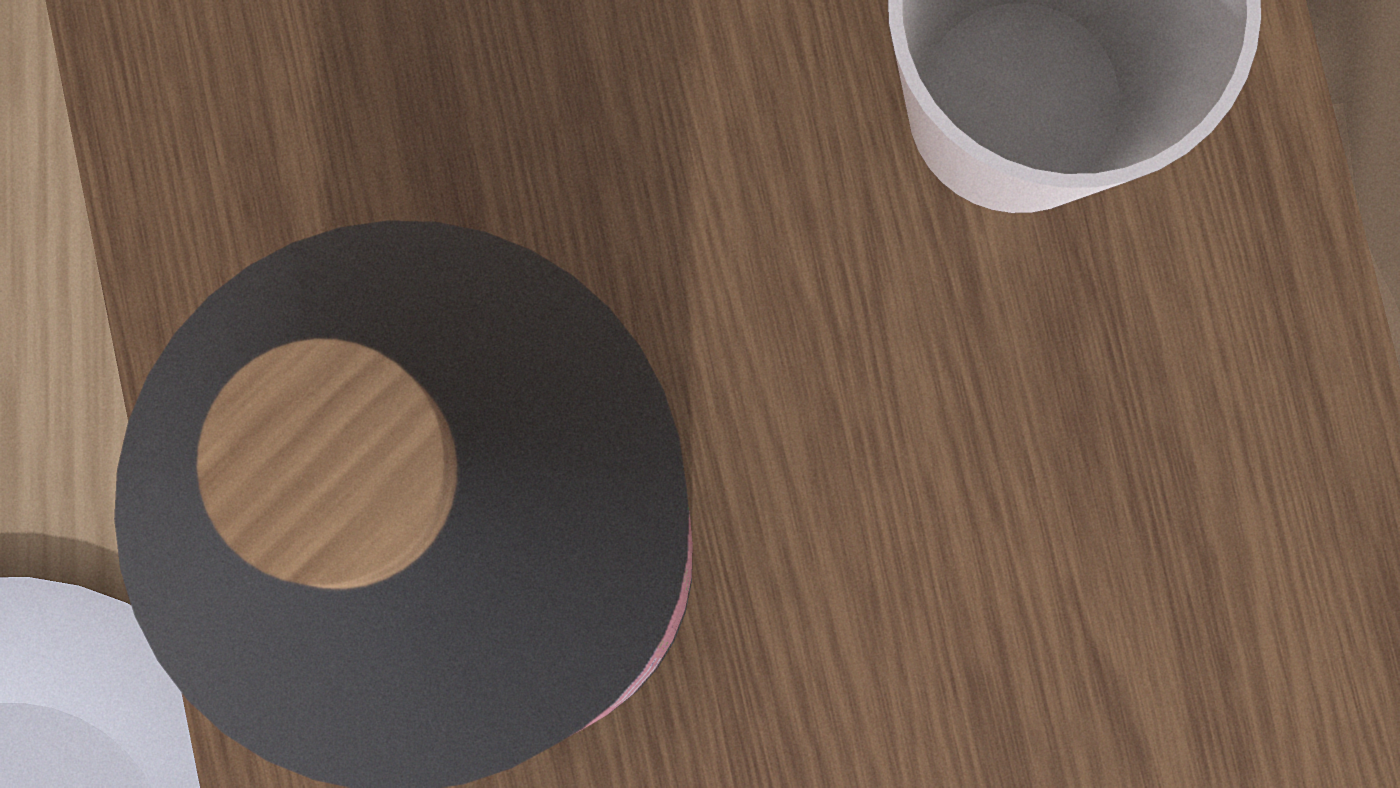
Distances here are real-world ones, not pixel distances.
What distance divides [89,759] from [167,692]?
1.47 inches

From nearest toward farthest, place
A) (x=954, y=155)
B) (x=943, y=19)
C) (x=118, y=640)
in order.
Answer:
(x=954, y=155) < (x=943, y=19) < (x=118, y=640)

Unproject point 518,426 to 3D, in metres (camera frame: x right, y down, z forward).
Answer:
(-0.025, 0.004, 0.334)

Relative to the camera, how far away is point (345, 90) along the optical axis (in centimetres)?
61.7

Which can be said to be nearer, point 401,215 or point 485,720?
point 485,720

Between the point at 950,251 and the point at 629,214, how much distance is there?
82 millimetres

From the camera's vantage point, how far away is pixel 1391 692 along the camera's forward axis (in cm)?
60.1

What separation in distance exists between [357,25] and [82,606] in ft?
0.983

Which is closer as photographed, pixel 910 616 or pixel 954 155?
pixel 954 155

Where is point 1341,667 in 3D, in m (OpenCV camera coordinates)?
(0.159, 0.068, 0.601)

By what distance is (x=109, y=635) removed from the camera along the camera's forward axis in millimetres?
834

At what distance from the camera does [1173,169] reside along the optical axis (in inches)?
24.20

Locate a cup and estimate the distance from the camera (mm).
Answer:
(1065,89), 613 mm

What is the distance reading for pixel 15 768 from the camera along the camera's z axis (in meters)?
0.838

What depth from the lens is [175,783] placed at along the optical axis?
83.5cm

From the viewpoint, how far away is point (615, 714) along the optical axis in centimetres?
60.0

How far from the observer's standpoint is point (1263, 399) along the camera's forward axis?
0.608 m

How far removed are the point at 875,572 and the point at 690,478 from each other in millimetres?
52
